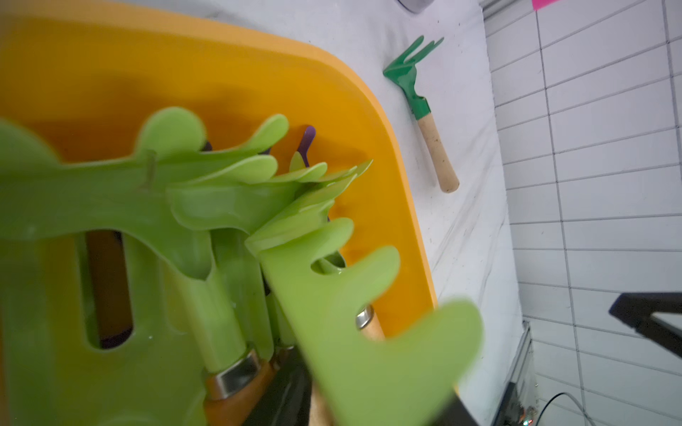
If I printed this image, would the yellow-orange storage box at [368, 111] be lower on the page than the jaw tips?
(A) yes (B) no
(B) no
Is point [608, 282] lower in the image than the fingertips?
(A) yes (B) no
(B) no
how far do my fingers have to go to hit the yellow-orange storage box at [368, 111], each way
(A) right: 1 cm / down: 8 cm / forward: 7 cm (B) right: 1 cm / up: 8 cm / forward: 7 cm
(B) right: 1 cm / up: 8 cm / forward: 7 cm
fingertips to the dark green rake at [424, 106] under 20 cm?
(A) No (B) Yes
(A) No
